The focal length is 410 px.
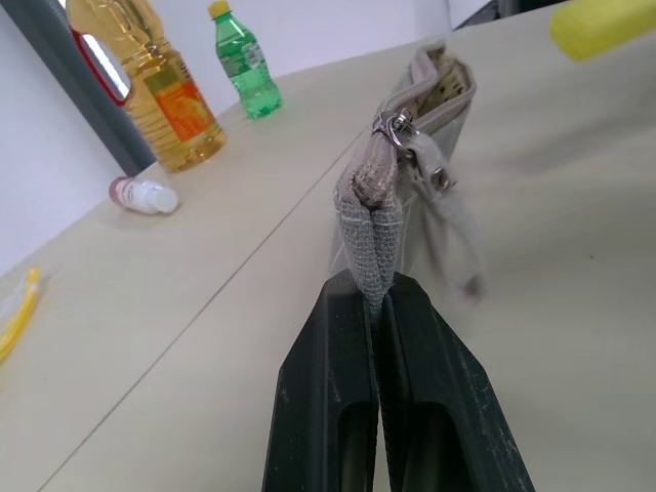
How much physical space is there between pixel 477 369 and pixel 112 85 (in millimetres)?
537

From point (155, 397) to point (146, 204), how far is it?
0.248m

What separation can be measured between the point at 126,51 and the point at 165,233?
0.719 ft

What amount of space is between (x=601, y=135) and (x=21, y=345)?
44.5cm

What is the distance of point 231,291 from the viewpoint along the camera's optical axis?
0.877ft

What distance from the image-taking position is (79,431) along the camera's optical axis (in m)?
0.218

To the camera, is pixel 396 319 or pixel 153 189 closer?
pixel 396 319

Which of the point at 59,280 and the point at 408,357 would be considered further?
the point at 59,280

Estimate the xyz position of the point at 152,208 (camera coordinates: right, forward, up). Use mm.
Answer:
(-177, 407, 40)

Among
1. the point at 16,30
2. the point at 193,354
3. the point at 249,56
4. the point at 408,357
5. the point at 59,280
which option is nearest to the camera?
the point at 408,357

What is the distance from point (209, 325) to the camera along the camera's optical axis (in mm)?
247

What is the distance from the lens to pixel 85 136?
0.785 m

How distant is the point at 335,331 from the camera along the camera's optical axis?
6.8 cm

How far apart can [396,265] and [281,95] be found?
2.059 ft

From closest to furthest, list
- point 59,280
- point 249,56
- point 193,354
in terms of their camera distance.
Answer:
point 193,354 → point 59,280 → point 249,56

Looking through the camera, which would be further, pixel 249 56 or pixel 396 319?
pixel 249 56

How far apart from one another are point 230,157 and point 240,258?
0.237 metres

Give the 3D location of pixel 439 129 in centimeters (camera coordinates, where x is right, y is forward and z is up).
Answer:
(3.4, 12.3, 3.6)

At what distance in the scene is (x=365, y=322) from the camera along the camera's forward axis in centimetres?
7.1

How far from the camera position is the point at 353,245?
0.254ft

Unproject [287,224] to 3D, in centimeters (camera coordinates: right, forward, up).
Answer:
(-3.1, 30.8, 1.7)

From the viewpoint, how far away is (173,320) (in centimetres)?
26.6

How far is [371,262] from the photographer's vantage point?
77 mm
